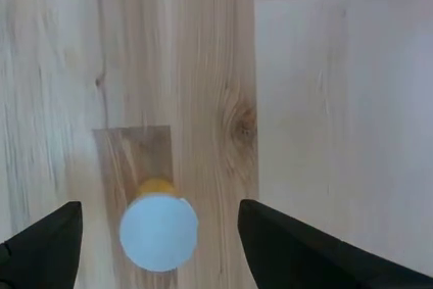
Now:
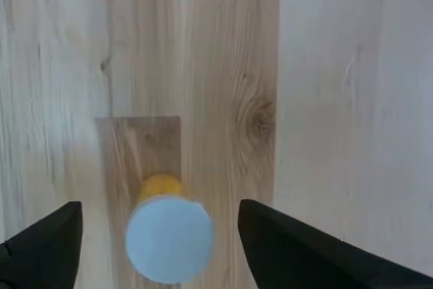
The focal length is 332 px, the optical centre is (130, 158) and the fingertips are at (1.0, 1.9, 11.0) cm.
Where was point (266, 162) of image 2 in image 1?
[250, 164]
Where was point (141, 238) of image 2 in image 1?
[134, 231]
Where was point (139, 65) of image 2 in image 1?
[130, 80]
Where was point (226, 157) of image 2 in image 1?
[213, 161]
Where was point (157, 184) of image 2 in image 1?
[151, 187]
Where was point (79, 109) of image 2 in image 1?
[77, 123]
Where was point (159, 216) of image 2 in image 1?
[150, 212]
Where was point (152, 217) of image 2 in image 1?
[143, 213]
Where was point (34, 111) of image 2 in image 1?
[36, 126]
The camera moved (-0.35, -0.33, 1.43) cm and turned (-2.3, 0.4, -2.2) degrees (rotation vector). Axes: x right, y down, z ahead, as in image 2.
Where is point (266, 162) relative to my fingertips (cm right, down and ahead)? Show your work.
Same point in image 1: (250, 164)
Lens distortion: small
Without the rotation = (250, 164) rotated by (2.3, -0.4, 2.2) degrees = (247, 155)
Shift in x = 247 − 266 = -19 px
Pixels from centre = 247 − 130 = 117 px
Depth = (focal length × move right − pixels from centre × move ahead) ÷ shift = (332 × (-0.35) − 117 × 1.43) ÷ (-19) = (-116.2 − 167.31) ÷ (-19) = -283.51 ÷ (-19) = 14.9 cm
Right of the camera = (x − centre x) × depth ÷ focal length = (266 − 130) × 14.9 ÷ 332 = 6.1 cm
Down from the camera = (y − centre y) × depth ÷ focal length = (162 − 158) × 14.9 ÷ 332 = 0.2 cm
From the fingertips = (right, down, depth) − fingertips = (6.1, 0.2, 14.9) − (1.0, 1.9, 11.0) = (5.1, -1.7, 3.9) cm
Would the fingertips close on that exact spot? no
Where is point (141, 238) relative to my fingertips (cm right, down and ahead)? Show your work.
Same point in image 1: (134, 231)
Lens distortion: small
Without the rotation = (134, 231) rotated by (2.3, -0.4, 2.2) degrees = (129, 217)
Shift in y = 217 − 238 = -21 px
Pixels from centre = 217 − 158 = 59 px
Depth = (focal length × move down − pixels from centre × move ahead) ÷ shift = (332 × (-0.33) − 59 × 1.43) ÷ (-21) = (-109.56 − 84.37) ÷ (-21) = -193.93 ÷ (-21) = 9.2 cm
Right of the camera = (x − centre x) × depth ÷ focal length = (141 − 130) × 9.2 ÷ 332 = 0.3 cm
Down from the camera = (y − centre y) × depth ÷ focal length = (238 − 158) × 9.2 ÷ 332 = 2.2 cm
From the fingertips = (right, down, depth) − fingertips = (0.3, 2.2, 9.2) − (1.0, 1.9, 11.0) = (-0.7, 0.3, -1.8) cm
Would the fingertips close on that exact spot? yes
